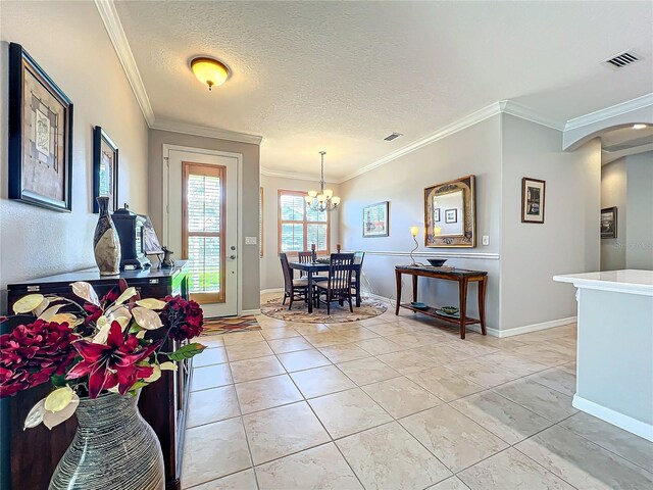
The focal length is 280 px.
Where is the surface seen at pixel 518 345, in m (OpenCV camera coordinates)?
(2.10, 1.10, 3.09)

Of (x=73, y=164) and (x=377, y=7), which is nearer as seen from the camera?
(x=73, y=164)

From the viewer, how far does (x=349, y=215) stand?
22.1ft

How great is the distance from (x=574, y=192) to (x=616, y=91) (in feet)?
4.41

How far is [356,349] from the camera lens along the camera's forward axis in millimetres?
2949

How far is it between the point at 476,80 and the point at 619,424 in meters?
2.98

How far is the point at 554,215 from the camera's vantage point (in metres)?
3.75

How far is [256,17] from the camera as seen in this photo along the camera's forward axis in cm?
204

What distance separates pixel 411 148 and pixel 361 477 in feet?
14.8

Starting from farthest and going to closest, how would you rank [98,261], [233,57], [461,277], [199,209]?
1. [199,209]
2. [461,277]
3. [233,57]
4. [98,261]

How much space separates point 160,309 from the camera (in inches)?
35.6

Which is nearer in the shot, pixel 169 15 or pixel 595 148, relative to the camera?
pixel 169 15

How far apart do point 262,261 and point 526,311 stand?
190 inches

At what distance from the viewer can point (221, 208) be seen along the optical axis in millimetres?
4184

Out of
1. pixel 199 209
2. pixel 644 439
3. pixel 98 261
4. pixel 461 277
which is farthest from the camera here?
pixel 199 209

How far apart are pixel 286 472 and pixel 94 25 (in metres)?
2.84

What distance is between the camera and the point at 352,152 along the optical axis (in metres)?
5.14

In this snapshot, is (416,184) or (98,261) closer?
(98,261)

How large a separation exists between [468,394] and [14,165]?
9.07ft

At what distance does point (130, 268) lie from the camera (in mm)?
1565

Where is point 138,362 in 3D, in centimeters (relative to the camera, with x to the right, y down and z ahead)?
(-46, 29, 69)

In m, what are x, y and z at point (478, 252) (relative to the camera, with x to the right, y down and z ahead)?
(1.95, 0.10, 3.63)

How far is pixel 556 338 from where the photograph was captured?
3328 mm
